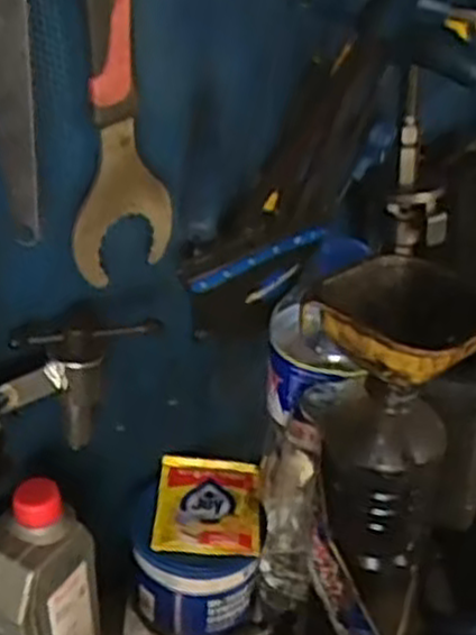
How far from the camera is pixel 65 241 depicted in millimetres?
513

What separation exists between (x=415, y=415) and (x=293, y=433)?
0.278 ft

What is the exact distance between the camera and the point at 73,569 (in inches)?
21.59

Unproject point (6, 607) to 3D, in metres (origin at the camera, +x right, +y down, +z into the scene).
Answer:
(-0.146, 0.182, 0.513)

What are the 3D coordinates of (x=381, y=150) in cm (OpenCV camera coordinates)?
(10.3, -12.0, 63.2)

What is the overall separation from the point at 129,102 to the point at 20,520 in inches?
10.47

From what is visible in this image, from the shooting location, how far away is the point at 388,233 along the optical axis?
704 mm

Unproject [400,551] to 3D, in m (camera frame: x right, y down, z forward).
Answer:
(0.104, 0.151, 0.545)

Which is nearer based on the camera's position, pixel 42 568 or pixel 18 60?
pixel 18 60

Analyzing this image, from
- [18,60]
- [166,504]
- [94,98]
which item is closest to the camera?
[18,60]

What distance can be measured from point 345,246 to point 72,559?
272mm

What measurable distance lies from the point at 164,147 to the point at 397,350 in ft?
0.690

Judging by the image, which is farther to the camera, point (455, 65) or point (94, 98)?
point (455, 65)

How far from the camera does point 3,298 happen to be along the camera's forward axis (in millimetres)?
507

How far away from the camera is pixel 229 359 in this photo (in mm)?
710

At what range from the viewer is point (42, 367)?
52.1 centimetres

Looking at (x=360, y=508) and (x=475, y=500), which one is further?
(x=475, y=500)

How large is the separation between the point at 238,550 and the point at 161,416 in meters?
0.122

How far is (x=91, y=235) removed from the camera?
0.521 metres

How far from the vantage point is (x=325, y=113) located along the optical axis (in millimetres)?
530

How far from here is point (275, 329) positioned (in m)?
0.612

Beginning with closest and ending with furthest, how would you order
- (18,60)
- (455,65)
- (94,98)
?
(18,60)
(94,98)
(455,65)

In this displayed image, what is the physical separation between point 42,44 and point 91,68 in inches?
1.32
